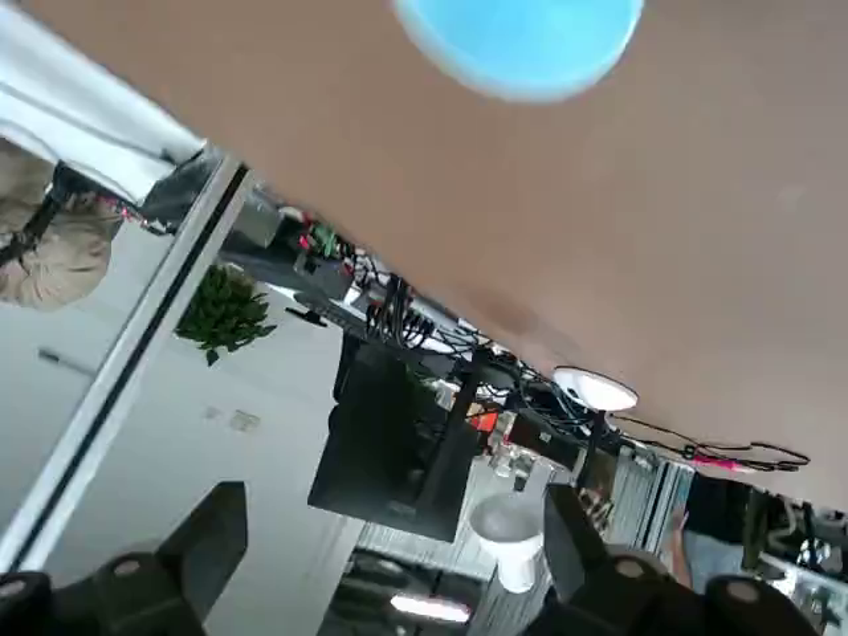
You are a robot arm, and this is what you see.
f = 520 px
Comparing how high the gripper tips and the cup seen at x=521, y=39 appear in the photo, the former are lower.
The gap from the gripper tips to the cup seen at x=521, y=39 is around 7.6 inches.
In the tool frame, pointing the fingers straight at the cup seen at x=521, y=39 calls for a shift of 1.9 inches to the right and 6.5 inches up.
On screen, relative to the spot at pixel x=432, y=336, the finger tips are lower.
